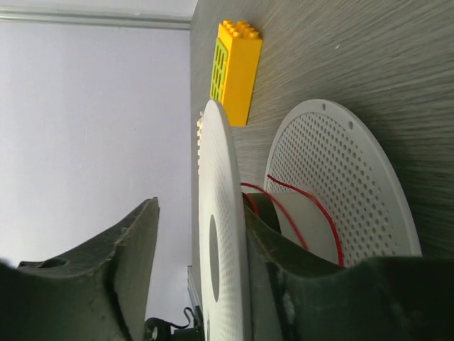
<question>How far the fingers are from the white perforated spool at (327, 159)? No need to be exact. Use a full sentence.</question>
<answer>The straight-line distance between the gripper tips and the white perforated spool at (327, 159) is 8 cm.</answer>
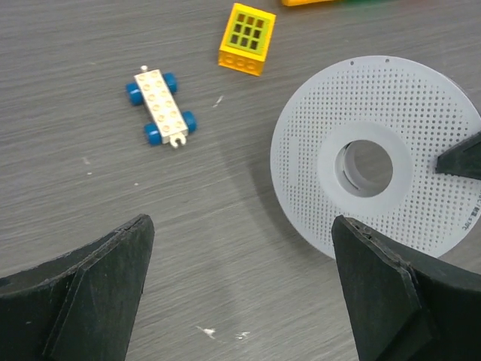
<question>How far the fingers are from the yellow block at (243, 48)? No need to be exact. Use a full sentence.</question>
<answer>The straight-line distance between the gripper tips and the yellow block at (243, 48) is 36 cm.</answer>
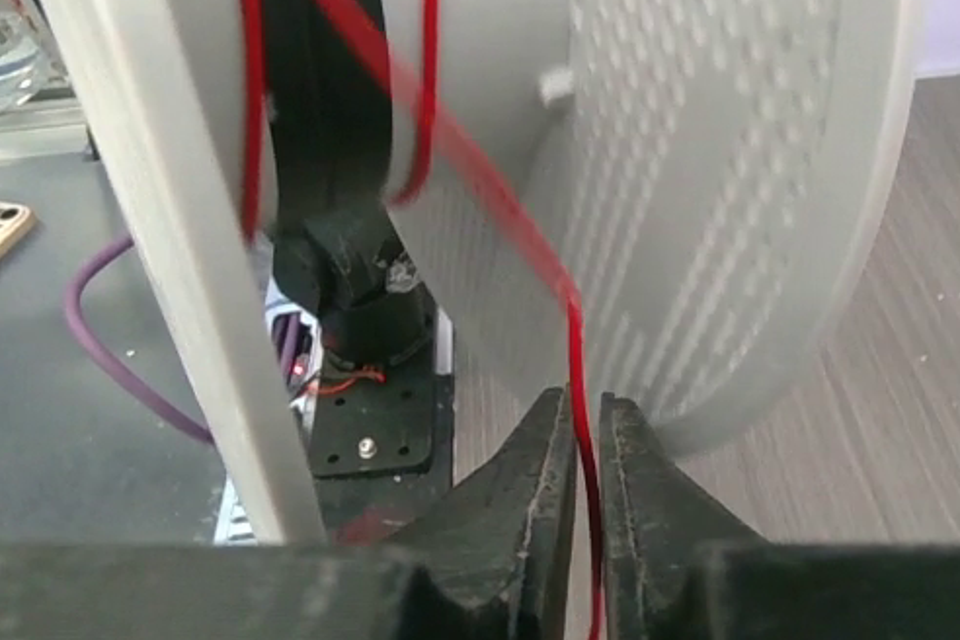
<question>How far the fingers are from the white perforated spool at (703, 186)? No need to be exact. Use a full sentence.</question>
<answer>The straight-line distance between the gripper tips and the white perforated spool at (703, 186) is 6 cm.</answer>
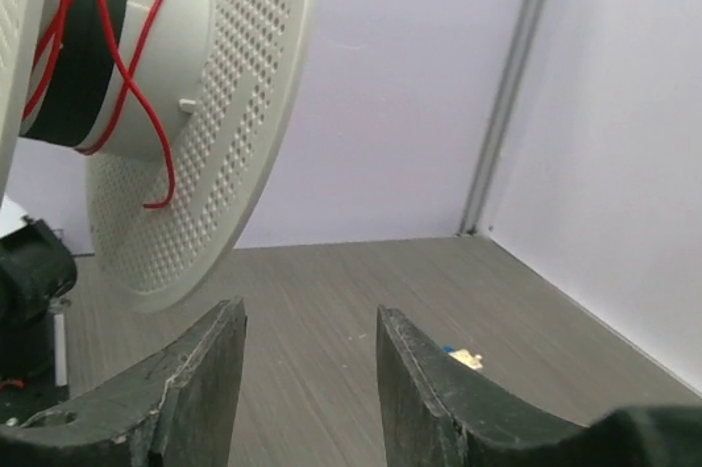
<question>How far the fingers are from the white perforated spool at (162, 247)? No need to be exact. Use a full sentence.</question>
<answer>The straight-line distance between the gripper tips and the white perforated spool at (162, 247) is 7 cm.</answer>
